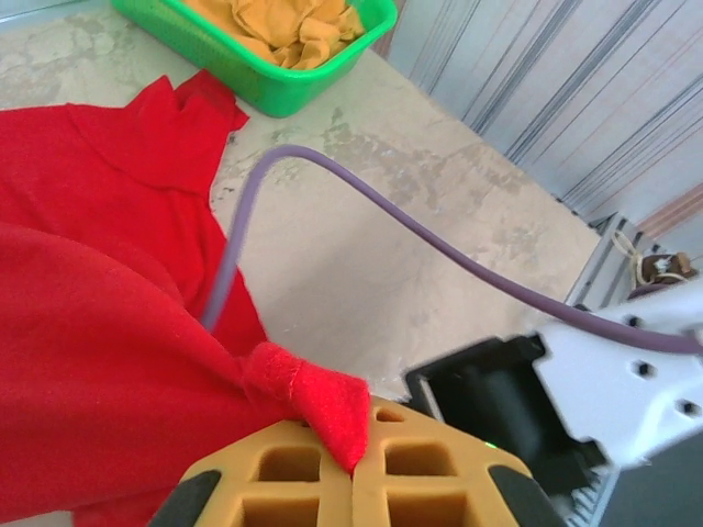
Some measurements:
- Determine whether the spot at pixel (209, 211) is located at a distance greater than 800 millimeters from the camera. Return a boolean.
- false
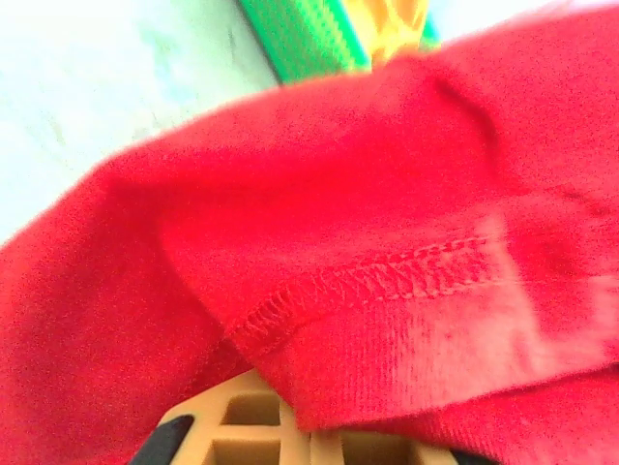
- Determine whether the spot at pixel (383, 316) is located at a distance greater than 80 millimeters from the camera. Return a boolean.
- false
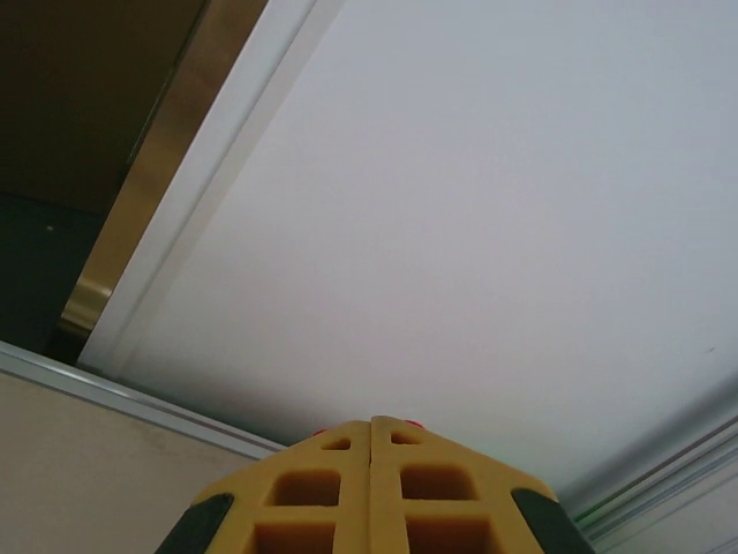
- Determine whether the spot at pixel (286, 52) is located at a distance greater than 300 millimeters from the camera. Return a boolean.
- true
